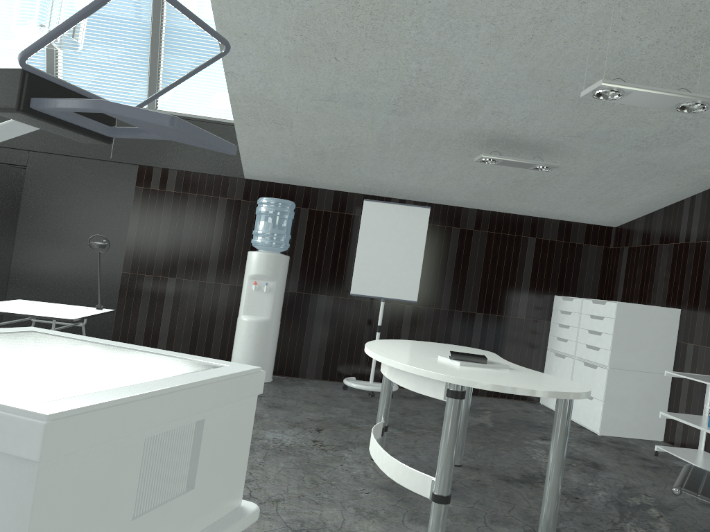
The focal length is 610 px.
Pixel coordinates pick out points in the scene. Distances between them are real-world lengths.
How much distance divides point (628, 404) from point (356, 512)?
3.35m

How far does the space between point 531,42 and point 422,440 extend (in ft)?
9.02

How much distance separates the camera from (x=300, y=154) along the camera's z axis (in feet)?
17.9

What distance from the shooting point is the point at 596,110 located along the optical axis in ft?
13.3

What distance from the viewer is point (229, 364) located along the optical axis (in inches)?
44.3

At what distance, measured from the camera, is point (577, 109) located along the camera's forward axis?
406cm

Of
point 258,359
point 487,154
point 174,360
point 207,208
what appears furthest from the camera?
point 207,208

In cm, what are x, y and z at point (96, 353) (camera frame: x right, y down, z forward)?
(-45, 15, 108)

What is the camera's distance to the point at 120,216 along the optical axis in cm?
622

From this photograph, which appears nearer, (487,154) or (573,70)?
(573,70)

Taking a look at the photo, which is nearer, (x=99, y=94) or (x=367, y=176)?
(x=99, y=94)

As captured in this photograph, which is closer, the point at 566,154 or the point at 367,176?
the point at 566,154

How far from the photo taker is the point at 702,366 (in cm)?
501

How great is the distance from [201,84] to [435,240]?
289cm

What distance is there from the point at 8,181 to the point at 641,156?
5835 millimetres

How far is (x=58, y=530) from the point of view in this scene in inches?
27.6

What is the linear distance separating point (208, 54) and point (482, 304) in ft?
19.0

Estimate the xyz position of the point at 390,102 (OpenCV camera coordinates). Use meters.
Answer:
(0.25, -1.13, 4.24)

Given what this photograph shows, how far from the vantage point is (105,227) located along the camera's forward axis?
6.20 m

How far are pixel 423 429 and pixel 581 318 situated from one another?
2125mm

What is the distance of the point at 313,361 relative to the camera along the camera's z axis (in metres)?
6.39

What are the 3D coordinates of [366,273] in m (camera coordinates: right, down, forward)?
(0.11, 0.08, 6.05)

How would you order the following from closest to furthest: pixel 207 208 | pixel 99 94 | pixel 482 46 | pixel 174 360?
pixel 99 94 < pixel 174 360 < pixel 482 46 < pixel 207 208
